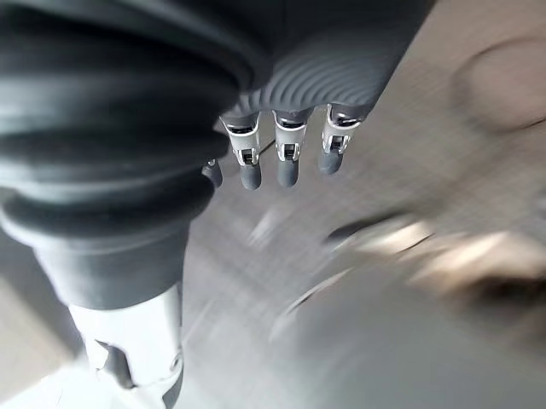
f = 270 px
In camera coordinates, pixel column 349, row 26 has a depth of 3.0 inches.
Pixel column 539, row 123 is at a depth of 18.4 inches.
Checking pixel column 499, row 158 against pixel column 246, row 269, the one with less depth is pixel column 499, row 158.
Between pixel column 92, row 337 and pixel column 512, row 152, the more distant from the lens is pixel column 512, row 152.
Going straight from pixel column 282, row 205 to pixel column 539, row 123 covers 19.9 inches.
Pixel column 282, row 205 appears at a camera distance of 26.7 inches.
